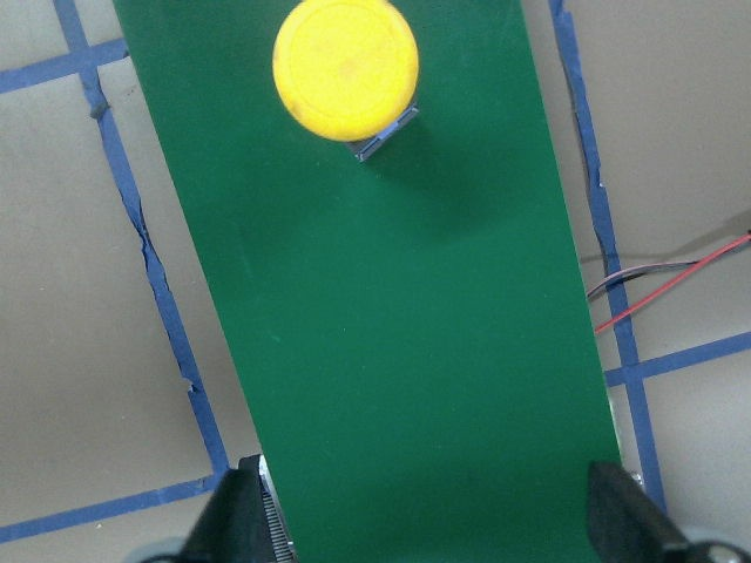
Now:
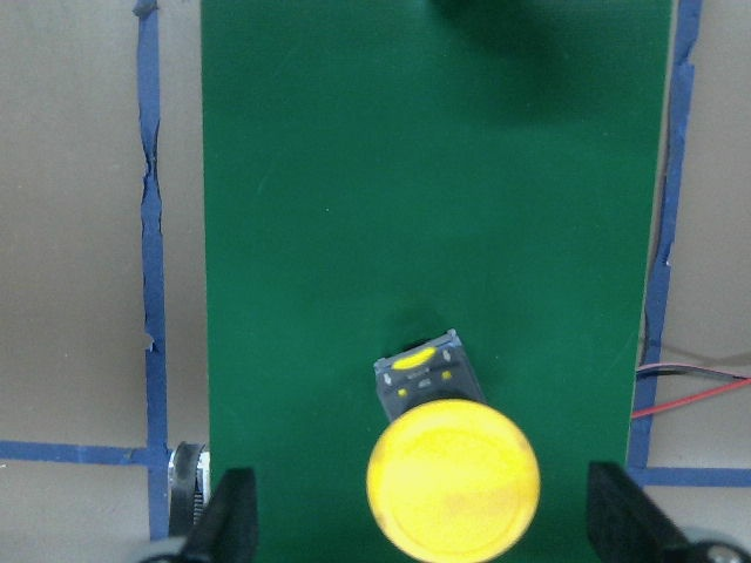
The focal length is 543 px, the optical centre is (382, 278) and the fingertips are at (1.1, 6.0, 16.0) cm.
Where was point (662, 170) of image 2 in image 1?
[571, 108]
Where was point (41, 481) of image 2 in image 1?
[134, 529]
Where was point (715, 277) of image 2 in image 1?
[644, 184]
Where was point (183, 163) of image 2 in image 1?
[170, 228]
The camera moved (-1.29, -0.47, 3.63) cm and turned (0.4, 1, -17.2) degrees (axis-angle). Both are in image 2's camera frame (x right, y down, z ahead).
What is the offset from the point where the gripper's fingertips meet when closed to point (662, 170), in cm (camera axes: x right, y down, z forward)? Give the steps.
In image 1: (571, 108)
Lens distortion: small
Without the rotation = (571, 108) rotated by (-0.4, -1, 17.2) degrees = (601, 175)
Parallax in x = 601 - 662 = -61 px
Pixels from centre = 601 - 382 = 219 px
Depth = (focal length * move right - pixels from centre * move ahead) / parallax = (543 * (-1.29) - 219 * 3.63) / (-61) = (-700.47 - 794.97) / (-61) = -1495.44 / (-61) = 24.5 cm
Right of the camera = (x - centre x) * depth / focal length = (662 - 382) * 24.5 / 543 = 12.6 cm
Down from the camera = (y - centre y) * depth / focal length = (170 - 278) * 24.5 / 543 = -4.9 cm
From the fingertips = (right, down, depth) - fingertips = (12.6, -4.9, 24.5) - (1.1, 6.0, 16.0) = (11.5, -10.9, 8.5) cm
Would the fingertips close on that exact spot? no
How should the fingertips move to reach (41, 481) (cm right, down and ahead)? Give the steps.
In image 1: (134, 529)
Lens distortion: small
Without the rotation = (134, 529) rotated by (-0.4, -1, 17.2) degrees = (57, 449)
Parallax in y = 449 - 481 = -32 px
Pixels from centre = 449 - 278 = 171 px
Depth = (focal length * move down - pixels from centre * move ahead) / parallax = (543 * (-0.47) - 171 * 3.63) / (-32) = (-255.21 - 620.73) / (-32) = -875.94 / (-32) = 27.4 cm
Right of the camera = (x - centre x) * depth / focal length = (41 - 382) * 27.4 / 543 = -17.2 cm
Down from the camera = (y - centre y) * depth / focal length = (481 - 278) * 27.4 / 543 = 10.2 cm
From the fingertips = (right, down, depth) - fingertips = (-17.2, 10.2, 27.4) - (1.1, 6.0, 16.0) = (-18.3, 4.2, 11.4) cm
Would the fingertips close on that exact spot? no
